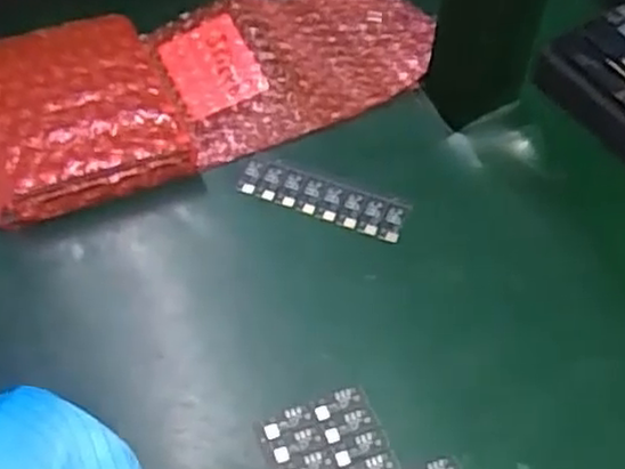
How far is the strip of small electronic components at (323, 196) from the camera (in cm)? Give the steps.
Edge pixels: (243, 170), (404, 224)
Actual size ≈ 9.4 cm
Size in pixels = √((404 - 243)² + (224 - 170)²) = 170 px
Focal length ≈ 780 px
Distance = focal length × actual size / size in pixels = 780 × 9.4 / 170 = 43.1 cm
